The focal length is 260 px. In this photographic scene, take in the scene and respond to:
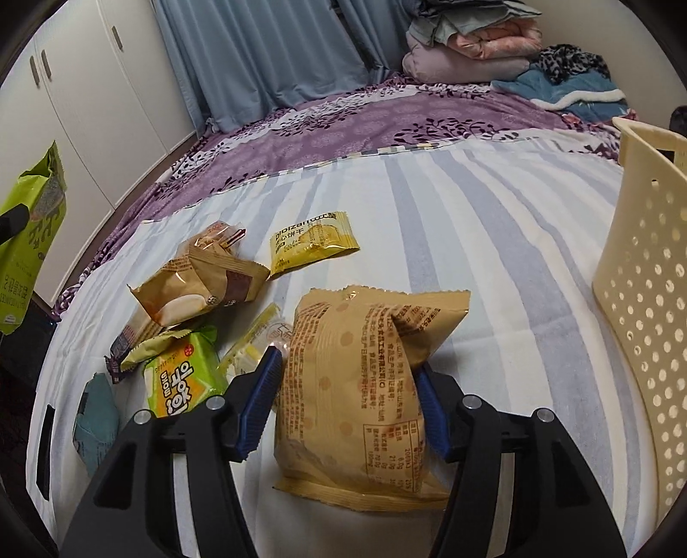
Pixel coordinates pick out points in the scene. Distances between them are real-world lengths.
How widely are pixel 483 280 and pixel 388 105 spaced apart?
2.793ft

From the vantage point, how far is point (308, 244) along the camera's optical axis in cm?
20.5

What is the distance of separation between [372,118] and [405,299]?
0.77 meters

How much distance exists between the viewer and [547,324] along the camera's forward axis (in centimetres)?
11.2

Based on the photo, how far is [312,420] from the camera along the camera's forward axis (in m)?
0.09

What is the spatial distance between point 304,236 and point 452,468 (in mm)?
190

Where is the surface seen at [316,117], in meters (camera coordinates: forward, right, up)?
(0.833, -0.095, 0.607)

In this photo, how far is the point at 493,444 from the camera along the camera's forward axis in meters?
0.05

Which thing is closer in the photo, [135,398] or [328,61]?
[135,398]

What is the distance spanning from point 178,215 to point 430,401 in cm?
70.5

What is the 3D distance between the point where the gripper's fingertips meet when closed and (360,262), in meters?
0.08

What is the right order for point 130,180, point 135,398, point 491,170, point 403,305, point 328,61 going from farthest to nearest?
point 328,61
point 130,180
point 491,170
point 135,398
point 403,305

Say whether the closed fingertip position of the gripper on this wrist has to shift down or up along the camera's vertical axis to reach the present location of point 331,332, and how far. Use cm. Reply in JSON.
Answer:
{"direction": "up", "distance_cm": 1.8}

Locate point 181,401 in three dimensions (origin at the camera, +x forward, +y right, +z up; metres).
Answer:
(0.123, -0.095, -0.070)

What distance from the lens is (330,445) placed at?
0.275 feet

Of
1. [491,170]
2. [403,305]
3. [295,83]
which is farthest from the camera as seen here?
[295,83]

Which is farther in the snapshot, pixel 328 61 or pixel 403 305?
pixel 328 61

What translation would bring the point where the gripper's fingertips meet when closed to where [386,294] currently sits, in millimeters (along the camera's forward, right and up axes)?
(-20, 17, 32)

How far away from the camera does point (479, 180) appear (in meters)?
0.23

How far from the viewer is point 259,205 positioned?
32.5 centimetres

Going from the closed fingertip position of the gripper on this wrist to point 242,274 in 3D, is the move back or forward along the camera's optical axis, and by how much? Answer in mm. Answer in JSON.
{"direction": "forward", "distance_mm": 40}

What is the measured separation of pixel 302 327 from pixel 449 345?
7.6 cm

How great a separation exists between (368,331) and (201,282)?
0.12 meters

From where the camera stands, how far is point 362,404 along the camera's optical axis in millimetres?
85

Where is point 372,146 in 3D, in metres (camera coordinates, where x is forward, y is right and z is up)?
(0.534, 0.067, 0.306)

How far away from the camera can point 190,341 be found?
152 mm

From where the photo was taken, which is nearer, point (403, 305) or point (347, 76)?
point (403, 305)
